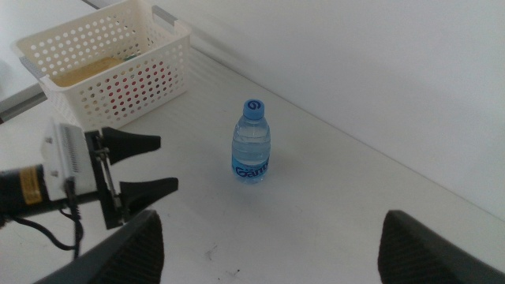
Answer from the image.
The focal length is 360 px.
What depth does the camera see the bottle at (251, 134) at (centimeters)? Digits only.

54.3

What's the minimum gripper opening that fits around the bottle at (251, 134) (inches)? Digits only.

2.4

